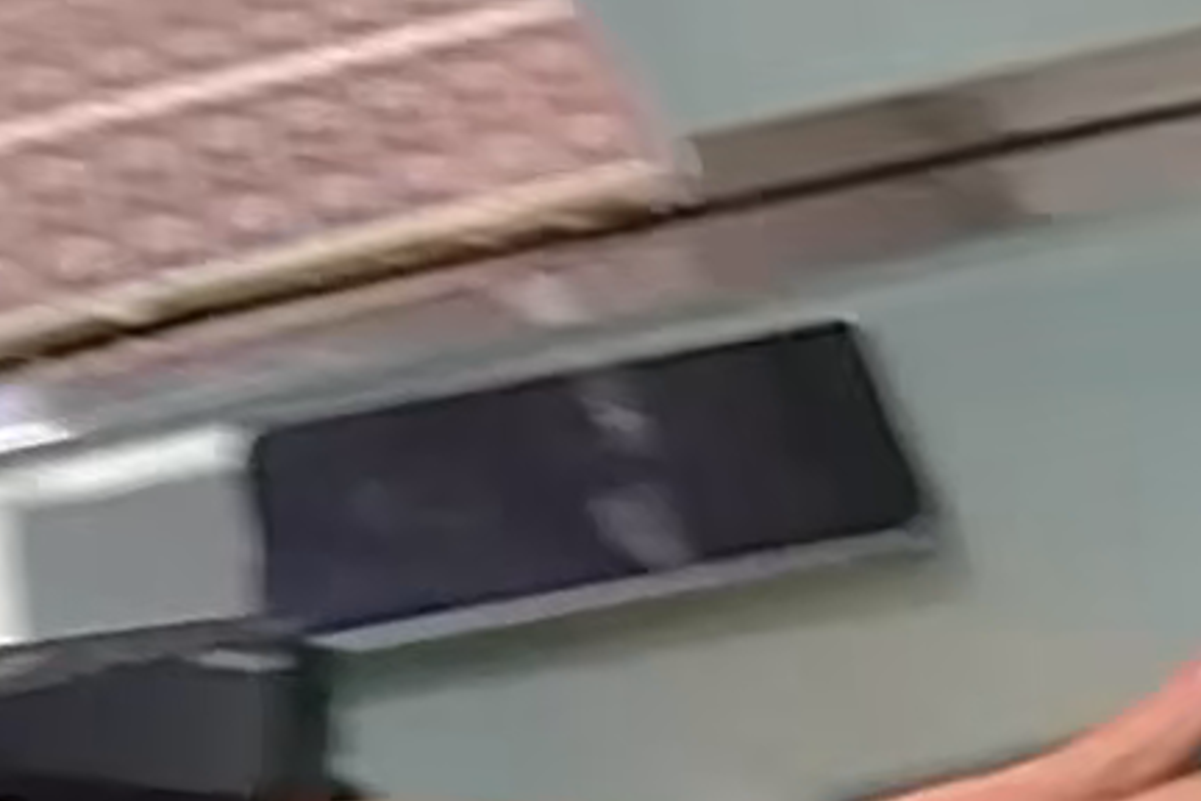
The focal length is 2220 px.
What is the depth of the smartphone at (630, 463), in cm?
51.7
